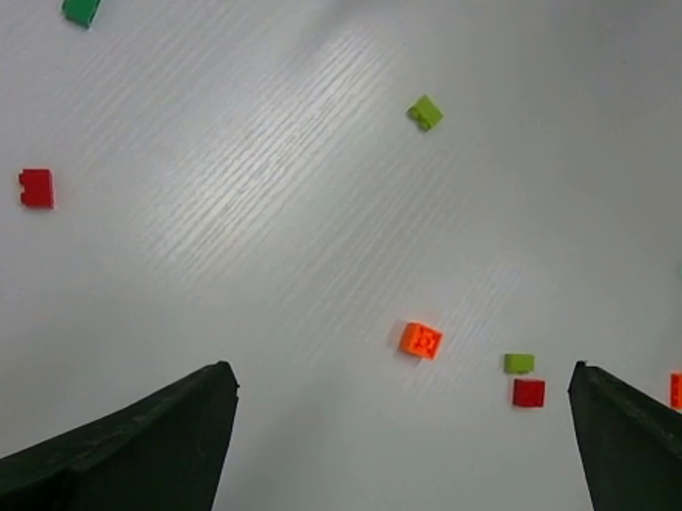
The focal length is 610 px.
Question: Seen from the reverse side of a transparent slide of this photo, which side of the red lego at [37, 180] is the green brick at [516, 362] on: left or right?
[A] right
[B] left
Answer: B

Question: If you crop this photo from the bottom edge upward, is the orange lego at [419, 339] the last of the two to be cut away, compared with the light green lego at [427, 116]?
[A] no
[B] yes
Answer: A

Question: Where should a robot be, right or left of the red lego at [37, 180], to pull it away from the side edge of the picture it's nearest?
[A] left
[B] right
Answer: B

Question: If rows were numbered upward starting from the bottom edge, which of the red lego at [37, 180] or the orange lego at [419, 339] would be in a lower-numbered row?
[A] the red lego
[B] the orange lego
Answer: B

